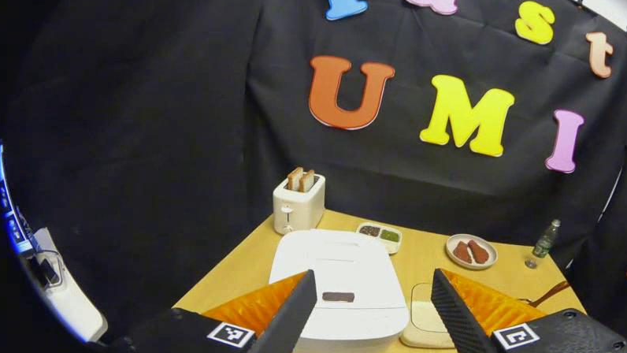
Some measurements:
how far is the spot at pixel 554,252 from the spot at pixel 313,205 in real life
Straight line: 104.3 centimetres.
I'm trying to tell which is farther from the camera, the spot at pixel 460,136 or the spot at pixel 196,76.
It's the spot at pixel 460,136.
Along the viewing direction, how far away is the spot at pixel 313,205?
It's about 74.2 centimetres away.
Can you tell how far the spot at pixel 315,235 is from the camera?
Estimated at 50.9 centimetres.
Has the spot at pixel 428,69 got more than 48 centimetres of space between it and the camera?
Yes
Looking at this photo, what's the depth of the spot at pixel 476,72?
The depth is 69.9 centimetres.
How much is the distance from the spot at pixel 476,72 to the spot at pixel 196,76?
The distance is about 97.6 centimetres.
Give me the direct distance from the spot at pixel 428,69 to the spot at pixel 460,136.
Approximately 31.2 centimetres.
